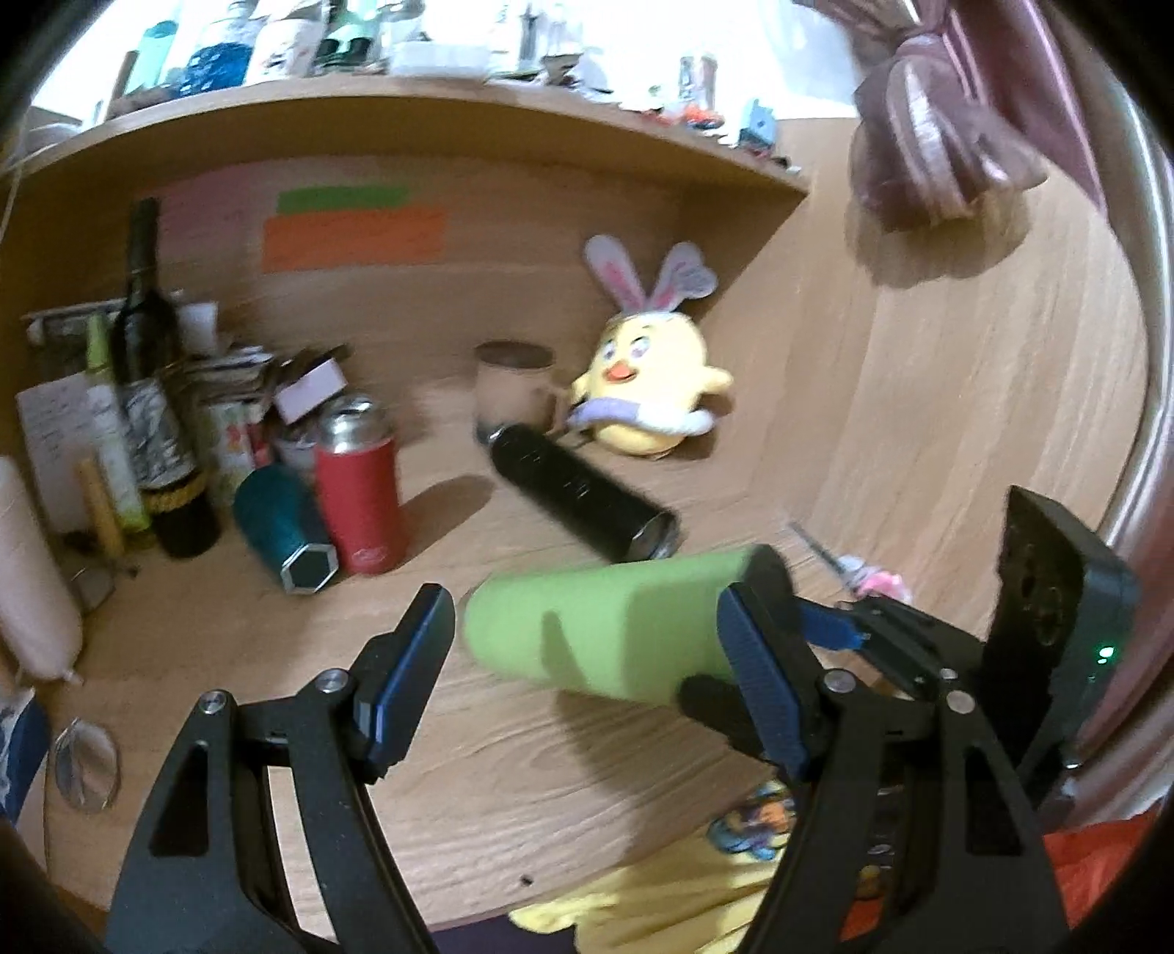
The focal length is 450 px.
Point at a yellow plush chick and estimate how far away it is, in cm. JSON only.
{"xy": [646, 379], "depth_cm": 49.6}
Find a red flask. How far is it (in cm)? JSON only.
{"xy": [356, 442], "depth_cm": 26.9}
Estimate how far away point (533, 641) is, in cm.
20.4
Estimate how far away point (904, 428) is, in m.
0.339
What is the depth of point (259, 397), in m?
0.333
